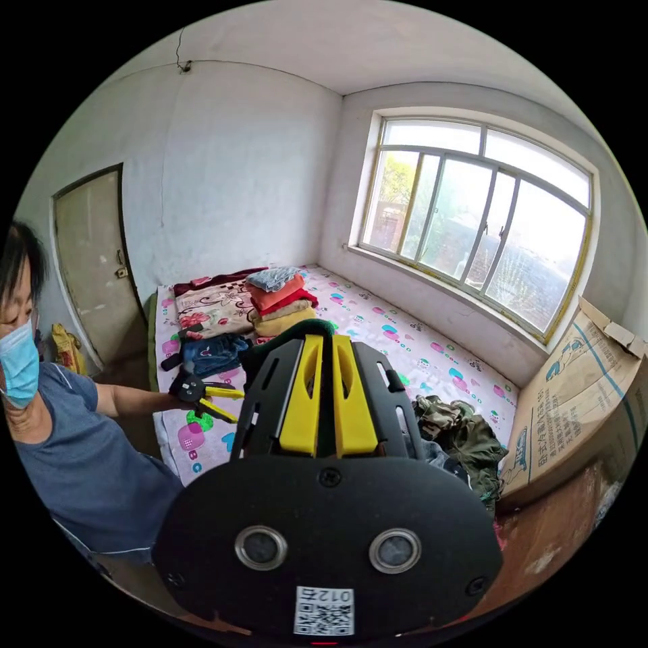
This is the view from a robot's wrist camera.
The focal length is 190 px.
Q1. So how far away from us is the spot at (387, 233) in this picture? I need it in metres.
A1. 2.740 metres.

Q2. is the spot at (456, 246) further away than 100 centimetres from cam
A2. Yep.

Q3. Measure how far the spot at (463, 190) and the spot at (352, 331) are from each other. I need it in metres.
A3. 2.358 metres.

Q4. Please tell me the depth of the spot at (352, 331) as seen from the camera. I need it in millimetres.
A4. 2073 millimetres.

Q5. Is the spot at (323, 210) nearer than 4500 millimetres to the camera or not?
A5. Yep.

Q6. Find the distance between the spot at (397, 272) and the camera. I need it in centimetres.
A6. 254.4 centimetres.

